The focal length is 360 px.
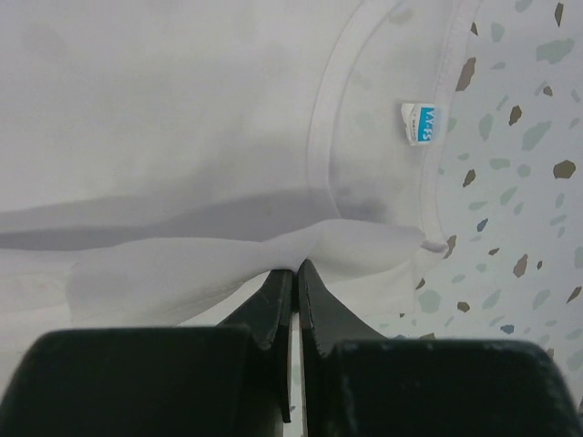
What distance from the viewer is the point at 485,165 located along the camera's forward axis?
0.245 m

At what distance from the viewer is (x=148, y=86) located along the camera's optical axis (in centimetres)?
18.8

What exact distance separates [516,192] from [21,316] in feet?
1.104

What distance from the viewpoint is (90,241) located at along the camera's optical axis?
0.698 feet

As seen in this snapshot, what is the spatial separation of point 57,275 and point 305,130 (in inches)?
6.61

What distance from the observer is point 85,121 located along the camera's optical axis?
188 mm

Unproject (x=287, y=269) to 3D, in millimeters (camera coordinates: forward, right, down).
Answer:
(128, -4, 16)

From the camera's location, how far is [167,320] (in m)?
0.209

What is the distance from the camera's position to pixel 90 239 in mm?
212

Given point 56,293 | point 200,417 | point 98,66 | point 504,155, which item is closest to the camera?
point 200,417

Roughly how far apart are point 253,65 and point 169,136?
0.199 ft

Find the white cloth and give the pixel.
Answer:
(301, 245)

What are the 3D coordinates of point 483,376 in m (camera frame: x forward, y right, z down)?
(0.031, 0.016, 0.013)

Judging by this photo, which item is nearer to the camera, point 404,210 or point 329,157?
point 329,157

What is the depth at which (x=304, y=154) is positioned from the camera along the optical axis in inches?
8.58

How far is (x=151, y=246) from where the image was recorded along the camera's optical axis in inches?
8.15

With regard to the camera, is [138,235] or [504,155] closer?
[138,235]

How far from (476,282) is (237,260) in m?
0.199
